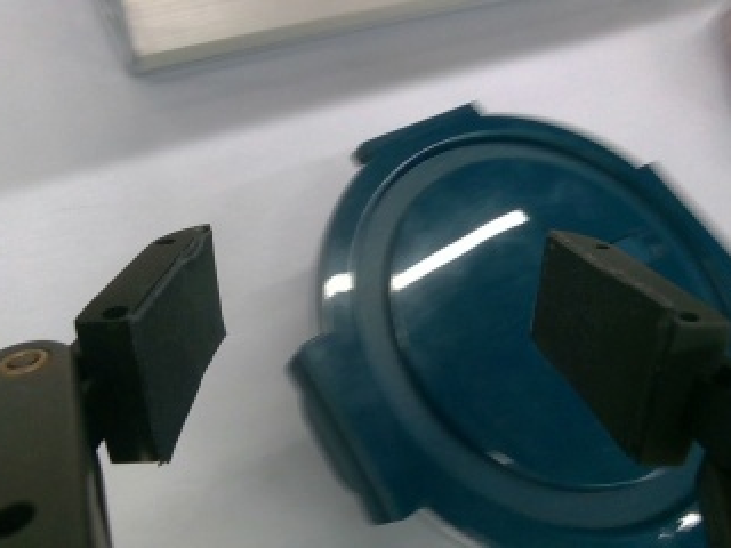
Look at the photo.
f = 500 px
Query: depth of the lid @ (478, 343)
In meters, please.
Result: Roughly 0.14 meters from the viewpoint.
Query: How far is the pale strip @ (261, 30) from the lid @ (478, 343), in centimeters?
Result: Roughly 20 centimeters in a straight line.
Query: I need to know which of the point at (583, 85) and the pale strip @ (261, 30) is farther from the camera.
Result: The point at (583, 85), I'd say.
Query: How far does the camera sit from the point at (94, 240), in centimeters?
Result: Its depth is about 20 centimeters.
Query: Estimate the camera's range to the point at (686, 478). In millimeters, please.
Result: Around 136 millimeters.
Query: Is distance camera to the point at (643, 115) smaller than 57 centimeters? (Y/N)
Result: Y
